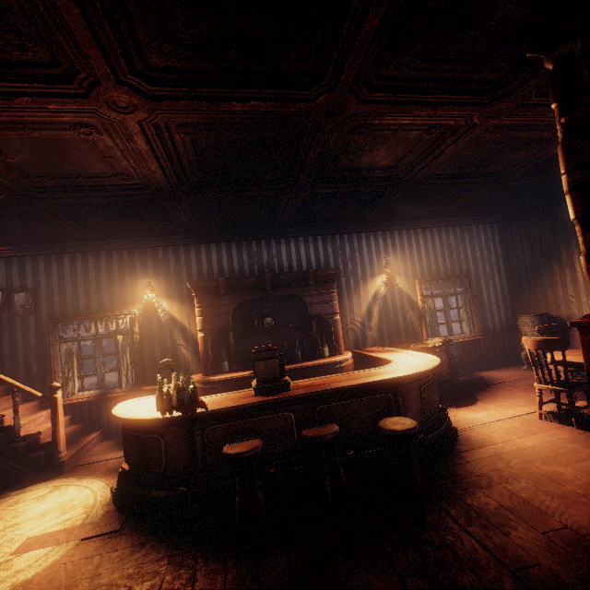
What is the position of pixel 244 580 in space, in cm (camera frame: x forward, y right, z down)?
(225, -38, 218)

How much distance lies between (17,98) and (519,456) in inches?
238

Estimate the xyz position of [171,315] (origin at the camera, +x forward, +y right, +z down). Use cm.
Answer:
(624, -260, 44)

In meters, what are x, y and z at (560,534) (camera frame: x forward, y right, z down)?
(2.32, 2.09, 1.88)

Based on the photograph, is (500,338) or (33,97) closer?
(33,97)

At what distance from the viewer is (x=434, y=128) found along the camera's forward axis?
3.51 meters

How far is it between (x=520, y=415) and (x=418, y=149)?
4.24 meters

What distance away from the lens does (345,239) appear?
7125 mm

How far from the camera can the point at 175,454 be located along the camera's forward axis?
3.46m

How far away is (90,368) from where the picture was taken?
36.1 ft

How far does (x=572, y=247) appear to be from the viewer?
20.6ft

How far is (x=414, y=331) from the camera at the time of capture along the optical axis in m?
7.25

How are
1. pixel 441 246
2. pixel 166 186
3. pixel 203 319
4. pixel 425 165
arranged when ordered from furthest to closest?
pixel 441 246 > pixel 203 319 > pixel 425 165 > pixel 166 186

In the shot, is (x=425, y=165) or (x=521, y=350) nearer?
(x=425, y=165)

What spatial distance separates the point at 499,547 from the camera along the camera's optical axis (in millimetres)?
2270

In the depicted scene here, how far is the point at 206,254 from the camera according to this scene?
648 centimetres

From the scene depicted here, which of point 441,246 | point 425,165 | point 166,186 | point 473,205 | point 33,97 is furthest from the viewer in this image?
point 441,246

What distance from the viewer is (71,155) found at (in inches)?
125

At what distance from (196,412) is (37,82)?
3303 mm

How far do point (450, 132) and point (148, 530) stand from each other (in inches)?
219

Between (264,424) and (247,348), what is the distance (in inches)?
114

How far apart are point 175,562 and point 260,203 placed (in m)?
4.68

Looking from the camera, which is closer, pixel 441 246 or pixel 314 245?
pixel 314 245
